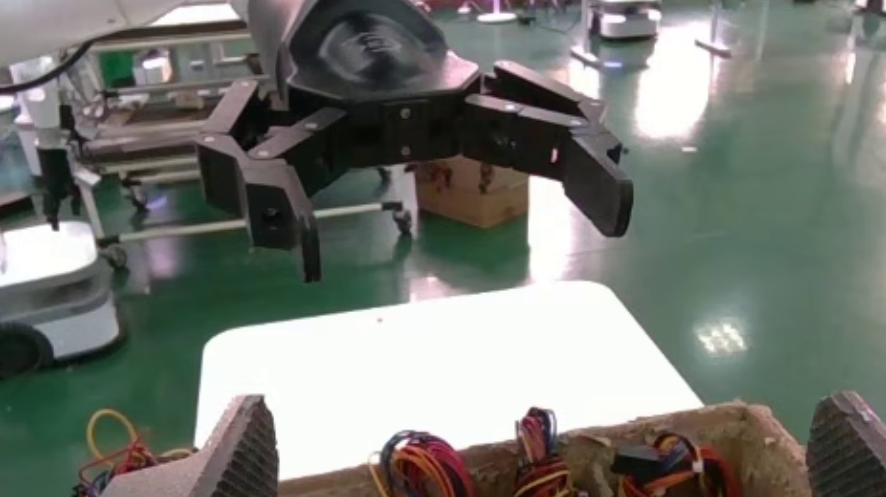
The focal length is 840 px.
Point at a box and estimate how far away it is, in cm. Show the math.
Position in the image: (469, 192)
Edge pixels: (415, 178), (527, 206)
Span in the image = sqrt((527 - 415)**2 + (206 - 178)**2) = 115 px
True span ~ 48.0 cm
Depth = focal length * true span / span in the image = 840 * 48.0 / 115 = 350.6 cm
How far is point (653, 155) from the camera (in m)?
3.960
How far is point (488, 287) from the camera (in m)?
2.922
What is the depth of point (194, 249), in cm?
326.8
